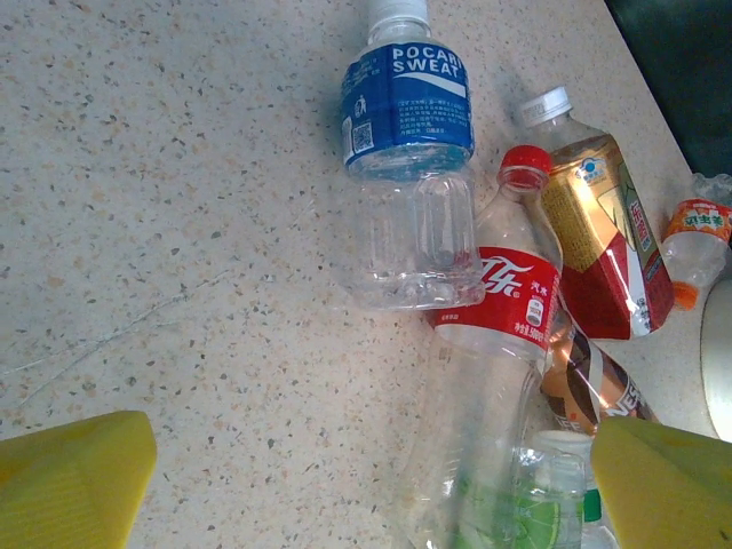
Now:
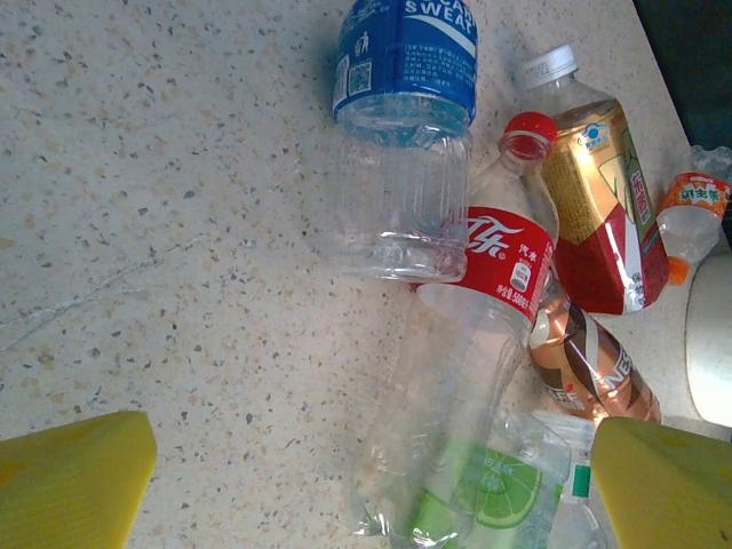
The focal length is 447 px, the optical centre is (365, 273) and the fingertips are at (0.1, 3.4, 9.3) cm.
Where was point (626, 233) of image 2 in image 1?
[628, 260]
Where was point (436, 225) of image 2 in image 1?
[449, 262]
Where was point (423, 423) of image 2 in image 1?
[448, 451]
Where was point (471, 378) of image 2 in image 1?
[494, 405]
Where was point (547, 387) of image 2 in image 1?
[554, 414]
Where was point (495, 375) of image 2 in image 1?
[520, 403]
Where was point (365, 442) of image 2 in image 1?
[381, 466]
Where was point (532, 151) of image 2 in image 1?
[528, 182]
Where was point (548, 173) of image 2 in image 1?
[549, 205]
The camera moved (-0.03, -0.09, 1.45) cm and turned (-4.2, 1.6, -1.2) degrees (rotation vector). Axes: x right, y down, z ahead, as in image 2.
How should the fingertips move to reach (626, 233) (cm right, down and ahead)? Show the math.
Match in image 1: (628, 260)
Lens distortion: small
With the camera's turn undone = (628, 260) rotated by (4.2, -1.6, 1.2) degrees = (613, 233)
Shift in x = 613 - 626 = -13 px
Pixels from centre = 613 - 365 = 248 px
Depth = (focal length * move right - pixels from centre * move ahead) / shift = (447 * (-0.03) - 248 * 1.45) / (-13) = (-13.41 - 359.6) / (-13) = -373.01 / (-13) = 28.7 cm
Right of the camera = (x - centre x) * depth / focal length = (626 - 365) * 28.7 / 447 = 16.8 cm
Down from the camera = (y - centre y) * depth / focal length = (233 - 273) * 28.7 / 447 = -2.6 cm
From the fingertips = (right, down, depth) - fingertips = (16.8, -2.6, 28.7) - (0.1, 3.4, 9.3) = (16.7, -6.0, 19.4) cm
If I closed now, would that point be between the fingertips? no
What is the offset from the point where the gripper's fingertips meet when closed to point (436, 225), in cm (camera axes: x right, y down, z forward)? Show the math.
Match in image 1: (449, 262)
Lens distortion: small
With the camera's turn undone = (449, 262) rotated by (4.2, -1.6, 1.2) degrees = (437, 231)
Shift in y = 231 - 225 = 6 px, too small to triangulate
Depth ≈ 18.3 cm
Right of the camera = (x - centre x) * depth / focal length = (436 - 365) * 18.3 / 447 = 2.9 cm
Down from the camera = (y - centre y) * depth / focal length = (225 - 273) * 18.3 / 447 = -2.0 cm
From the fingertips = (right, down, depth) - fingertips = (2.9, -2.0, 18.3) - (0.1, 3.4, 9.3) = (2.8, -5.4, 9.0) cm
If I closed now, would that point be between the fingertips? no
